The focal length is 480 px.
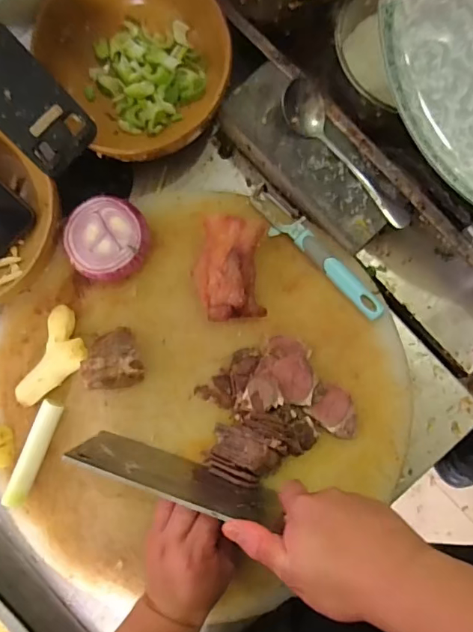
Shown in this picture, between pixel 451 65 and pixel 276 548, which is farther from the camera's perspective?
pixel 451 65

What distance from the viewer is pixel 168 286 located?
0.495 m

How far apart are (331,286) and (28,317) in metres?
0.313

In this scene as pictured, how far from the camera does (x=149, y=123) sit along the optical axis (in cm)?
51.2

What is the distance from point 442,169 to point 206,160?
24.0cm

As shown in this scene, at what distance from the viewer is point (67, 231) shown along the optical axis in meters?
0.464

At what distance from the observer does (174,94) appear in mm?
514

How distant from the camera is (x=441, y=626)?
267mm

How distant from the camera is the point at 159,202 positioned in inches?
19.77

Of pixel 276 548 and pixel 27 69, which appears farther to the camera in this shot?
pixel 27 69

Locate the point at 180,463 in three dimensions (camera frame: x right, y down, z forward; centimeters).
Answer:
(-5.6, 15.0, 47.2)

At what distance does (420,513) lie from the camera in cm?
126.7

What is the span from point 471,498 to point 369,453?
0.995 meters

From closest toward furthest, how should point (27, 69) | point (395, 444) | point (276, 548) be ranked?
point (276, 548) < point (27, 69) < point (395, 444)

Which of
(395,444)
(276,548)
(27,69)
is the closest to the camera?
(276,548)

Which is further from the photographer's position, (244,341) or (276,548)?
(244,341)

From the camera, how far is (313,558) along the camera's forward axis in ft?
1.045

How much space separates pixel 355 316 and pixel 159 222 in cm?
22.2

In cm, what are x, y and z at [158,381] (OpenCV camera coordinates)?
(-8.1, 6.8, 48.7)

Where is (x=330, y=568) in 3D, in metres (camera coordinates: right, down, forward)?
(0.063, 0.170, 0.311)

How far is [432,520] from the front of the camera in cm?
126.3

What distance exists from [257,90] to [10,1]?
239mm

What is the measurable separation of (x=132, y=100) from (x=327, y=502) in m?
0.440
